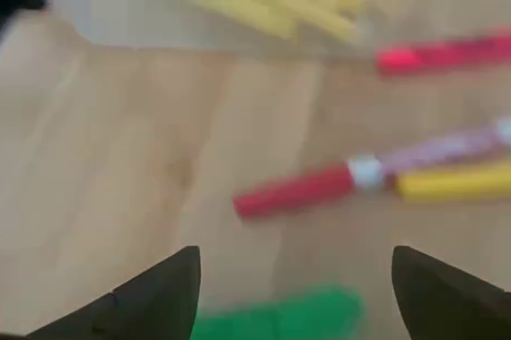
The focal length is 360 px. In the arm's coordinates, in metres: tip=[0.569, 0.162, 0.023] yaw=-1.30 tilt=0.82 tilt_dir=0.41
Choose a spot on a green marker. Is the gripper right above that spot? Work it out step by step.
Green marker: at (274, 325)
Spot straight below the gripper: (303, 277)
Offset right in the picture: about -0.009 m
Offset up in the picture: about -0.018 m
Picture right, in the arm's axes = (cos(yaw), sin(yaw)) = (cos(-1.30), sin(-1.30)) = (0.267, -0.964)
Picture up, in the arm's axes = (-sin(yaw), cos(yaw)) = (0.964, 0.267)
Move = offset right * picture right + offset up * picture up = -0.009 * (0.267, -0.964) + (-0.018) * (0.964, 0.267) = (-0.020, 0.004) m
Target = tip + move = (0.569, 0.162) + (-0.020, 0.004) = (0.549, 0.166) m
Distance to move = sqrt((-0.020)^2 + 0.004^2) = 0.02040 m
Lined up (within 0.02 m)? 0.02040 >= 0.02, so no
